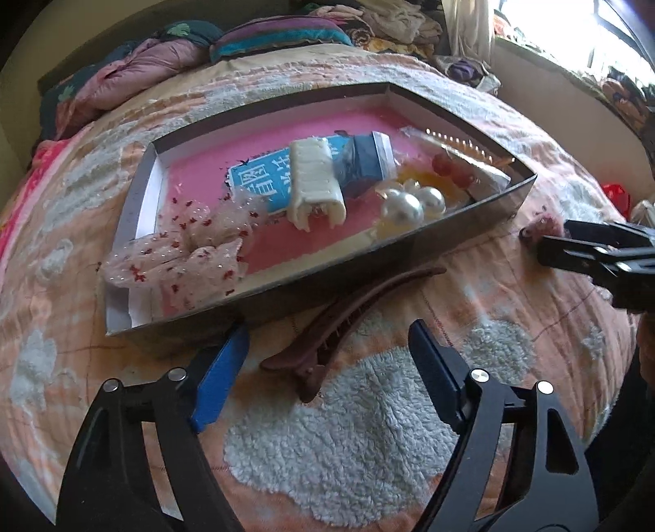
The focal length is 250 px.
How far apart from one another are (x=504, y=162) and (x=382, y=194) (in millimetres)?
123

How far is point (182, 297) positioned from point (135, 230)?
0.327ft

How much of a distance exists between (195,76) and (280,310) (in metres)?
0.944

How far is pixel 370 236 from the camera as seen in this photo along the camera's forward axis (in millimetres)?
155

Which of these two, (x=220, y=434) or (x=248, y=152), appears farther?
(x=248, y=152)

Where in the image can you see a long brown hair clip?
[348,323]

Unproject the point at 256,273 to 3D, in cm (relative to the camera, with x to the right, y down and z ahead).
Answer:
(-4.1, 0.7, 14.4)

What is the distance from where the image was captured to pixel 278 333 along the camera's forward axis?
12.5 cm

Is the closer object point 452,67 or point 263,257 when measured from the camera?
point 263,257

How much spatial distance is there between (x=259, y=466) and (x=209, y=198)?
191 millimetres

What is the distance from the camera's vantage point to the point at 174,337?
3.87 inches

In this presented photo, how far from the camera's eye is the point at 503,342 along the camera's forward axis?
0.119 m

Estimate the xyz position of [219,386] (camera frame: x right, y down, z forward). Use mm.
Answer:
(-39, 46, 78)

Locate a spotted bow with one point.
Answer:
[192,245]

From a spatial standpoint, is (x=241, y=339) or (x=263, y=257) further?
(x=263, y=257)

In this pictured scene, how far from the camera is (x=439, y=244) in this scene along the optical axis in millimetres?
136

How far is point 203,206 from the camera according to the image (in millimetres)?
153

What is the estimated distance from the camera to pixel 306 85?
0.355 metres

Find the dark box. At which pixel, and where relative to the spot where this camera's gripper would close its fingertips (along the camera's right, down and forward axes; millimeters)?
(409, 253), offset (43, -38, -4)

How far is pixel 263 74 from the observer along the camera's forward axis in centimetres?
45.0
